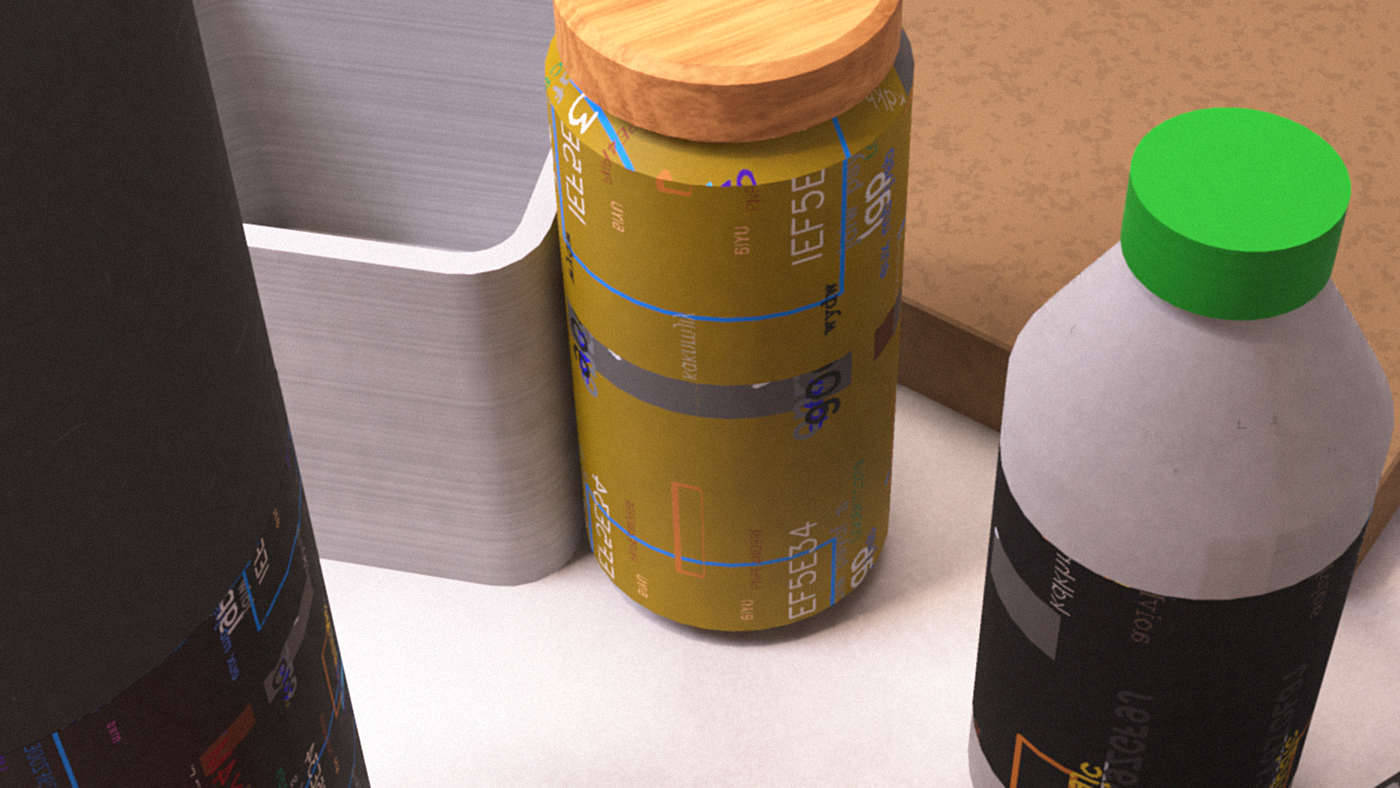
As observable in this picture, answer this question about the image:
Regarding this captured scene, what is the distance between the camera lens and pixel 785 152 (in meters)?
0.358

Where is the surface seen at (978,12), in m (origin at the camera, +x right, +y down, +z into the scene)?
(0.064, -0.088, 0.534)

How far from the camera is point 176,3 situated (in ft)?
0.726

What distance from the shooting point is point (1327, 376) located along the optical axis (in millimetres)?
330

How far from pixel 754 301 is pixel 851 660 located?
95 mm

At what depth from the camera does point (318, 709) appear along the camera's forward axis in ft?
0.957

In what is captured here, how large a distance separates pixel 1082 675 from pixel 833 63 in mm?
103

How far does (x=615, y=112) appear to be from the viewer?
358 mm

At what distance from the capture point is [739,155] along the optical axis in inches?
14.05

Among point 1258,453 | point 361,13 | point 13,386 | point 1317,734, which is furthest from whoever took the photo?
point 361,13

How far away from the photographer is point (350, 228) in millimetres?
519

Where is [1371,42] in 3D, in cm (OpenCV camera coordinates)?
(15.1, -7.9, 52.3)

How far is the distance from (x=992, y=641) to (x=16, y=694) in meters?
0.190

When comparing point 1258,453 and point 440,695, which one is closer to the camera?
point 1258,453

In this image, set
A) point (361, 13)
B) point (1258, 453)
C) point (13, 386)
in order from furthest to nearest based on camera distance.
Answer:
point (361, 13) > point (1258, 453) > point (13, 386)

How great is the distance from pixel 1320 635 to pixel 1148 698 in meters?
0.029

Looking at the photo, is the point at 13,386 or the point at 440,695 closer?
the point at 13,386

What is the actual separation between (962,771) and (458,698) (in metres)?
0.095

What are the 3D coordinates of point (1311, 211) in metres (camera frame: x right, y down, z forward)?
(0.083, -0.025, 0.315)

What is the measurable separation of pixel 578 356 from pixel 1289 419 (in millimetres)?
134

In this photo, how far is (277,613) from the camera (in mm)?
272

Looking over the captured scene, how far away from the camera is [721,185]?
35.7 cm
